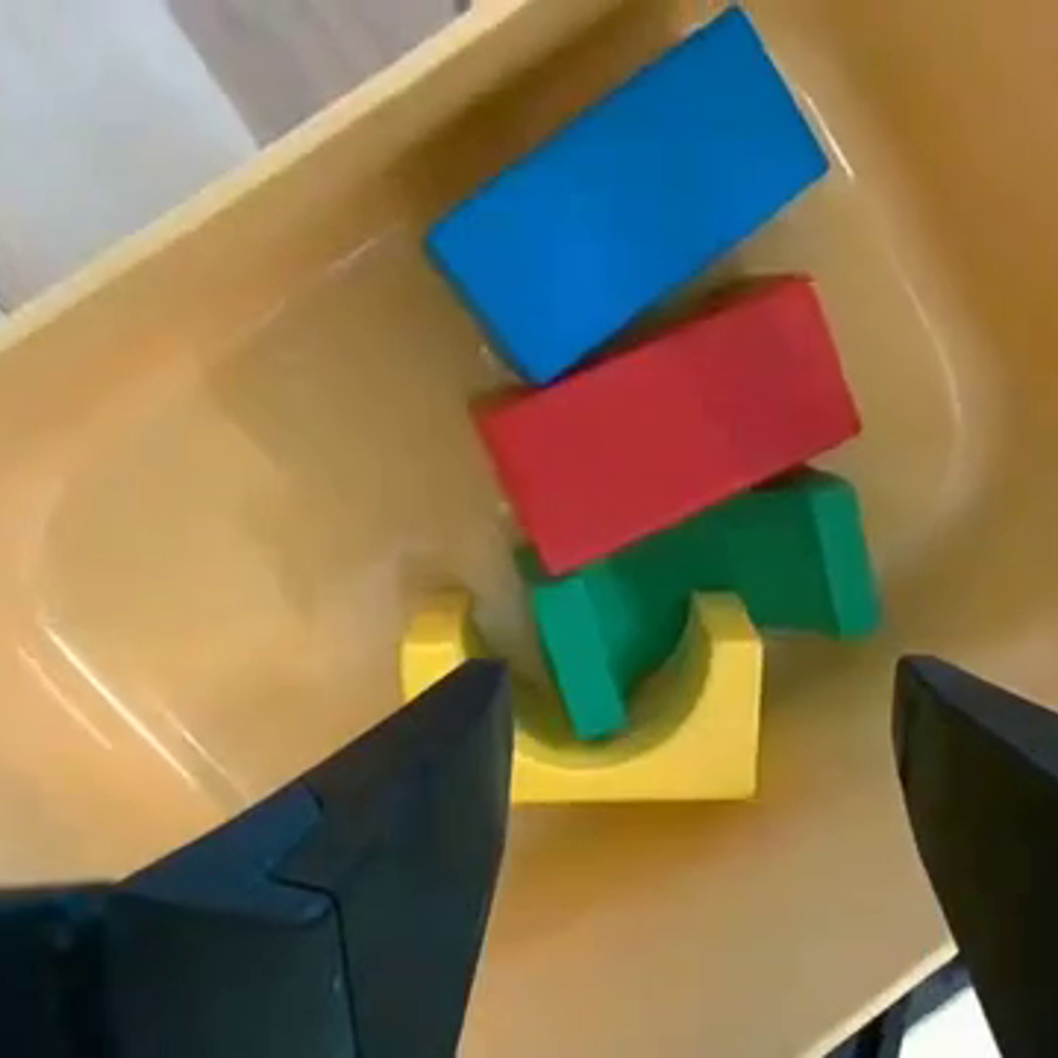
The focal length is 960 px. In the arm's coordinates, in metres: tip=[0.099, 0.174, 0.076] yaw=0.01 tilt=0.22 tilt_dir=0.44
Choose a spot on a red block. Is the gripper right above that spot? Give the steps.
Red block: pixel (712, 407)
Spot straight below the gripper: (618, 551)
Error right in the image ~ 0.016 m
Error up in the image ~ 0.025 m
Image right, in the arm's axes = (cos(yaw), sin(yaw)) = (cos(0.01), sin(0.01)) = (1.000, 0.010)
Image up, in the arm's axes = (-sin(yaw), cos(yaw)) = (-0.010, 1.000)
Move = error right * image right + error up * image up = 0.016 * (1.000, 0.010) + 0.025 * (-0.010, 1.000) = (0.016, 0.025) m
New position = tip + move = (0.099, 0.174) + (0.016, 0.025) = (0.115, 0.199) m
Distance to move = sqrt(0.016**2 + 0.025**2) = 0.030 m
Lined up (within 0.02 m)? 0.030 >= 0.02, so no
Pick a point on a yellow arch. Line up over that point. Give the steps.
Yellow arch: pixel (680, 759)
Spot straight below the gripper: (618, 551)
Error right in the image ~ 0.010 m
Error up in the image ~ -0.036 m
Image right, in the arm's axes = (cos(yaw), sin(yaw)) = (cos(0.01), sin(0.01)) = (1.000, 0.010)
Image up, in the arm's axes = (-sin(yaw), cos(yaw)) = (-0.010, 1.000)
Move = error right * image right + error up * image up = 0.010 * (1.000, 0.010) + (-0.036) * (-0.010, 1.000) = (0.010, -0.036) m
New position = tip + move = (0.099, 0.174) + (0.010, -0.036) = (0.109, 0.138) m
Distance to move = sqrt(0.010**2 + (-0.036)**2) = 0.037 m
Lined up already (within 0.02 m)? 0.037 >= 0.02, so no
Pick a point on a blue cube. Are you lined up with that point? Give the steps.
Blue cube: pixel (686, 157)
Spot straight below the gripper: (618, 551)
Error right in the image ~ 0.006 m
Error up in the image ~ 0.062 m
Image right, in the arm's axes = (cos(yaw), sin(yaw)) = (cos(0.01), sin(0.01)) = (1.000, 0.010)
Image up, in the arm's axes = (-sin(yaw), cos(yaw)) = (-0.010, 1.000)
Move = error right * image right + error up * image up = 0.006 * (1.000, 0.010) + 0.062 * (-0.010, 1.000) = (0.005, 0.062) m
New position = tip + move = (0.099, 0.174) + (0.005, 0.062) = (0.104, 0.236) m
Distance to move = sqrt(0.005**2 + 0.062**2) = 0.062 m
Lined up (within 0.02 m)? 0.062 >= 0.02, so no
